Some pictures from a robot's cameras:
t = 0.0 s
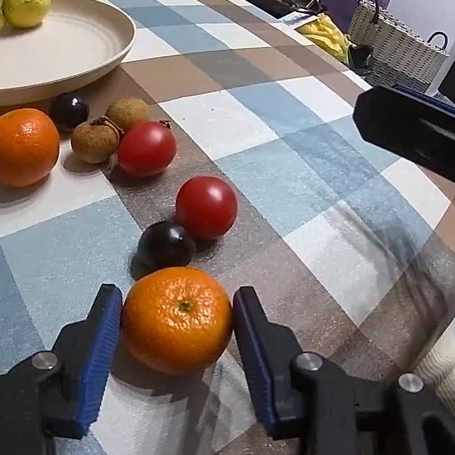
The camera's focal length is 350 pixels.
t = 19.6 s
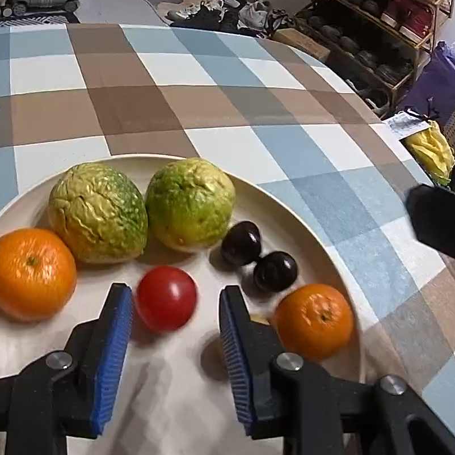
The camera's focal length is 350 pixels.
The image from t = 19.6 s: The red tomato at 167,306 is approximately 2.9 centimeters in width.
